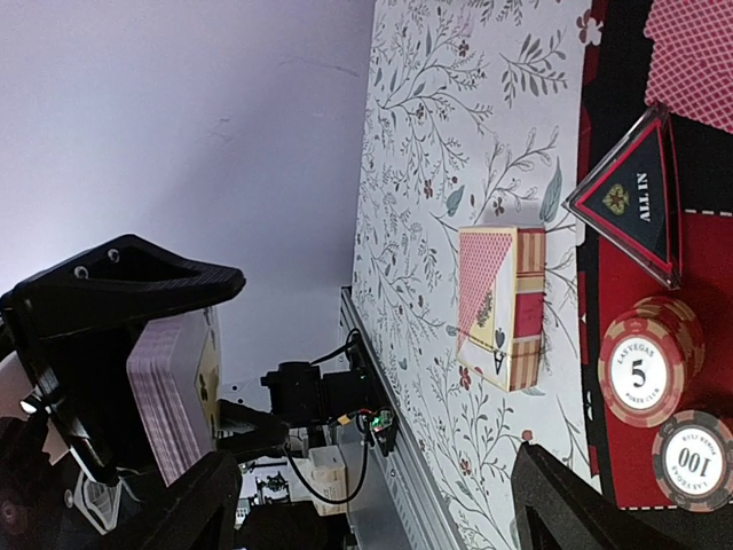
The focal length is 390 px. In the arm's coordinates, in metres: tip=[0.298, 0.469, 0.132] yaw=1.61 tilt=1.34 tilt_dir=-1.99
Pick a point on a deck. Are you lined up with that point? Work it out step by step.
Deck: at (171, 390)
Spot straight below the gripper: (621, 409)
Gap right in the picture ≈ -0.008 m
Gap up in the picture ≈ 0.023 m
Picture right, in the arm's axes = (cos(yaw), sin(yaw)) = (cos(1.61), sin(1.61)) = (-0.039, 0.999)
Picture up, in the arm's axes = (-sin(yaw), cos(yaw)) = (-0.999, -0.039)
Move = gap right · picture right + gap up · picture up = -0.008 · (-0.039, 0.999) + 0.023 · (-0.999, -0.039) = (-0.023, -0.009) m
Target = tip + move = (0.298, 0.469) + (-0.023, -0.009) = (0.275, 0.460) m
Distance to move = √((-0.023)² + (-0.009)²) = 0.025 m
Lined up (within 0.02 m)? 0.025 ≥ 0.02, so no
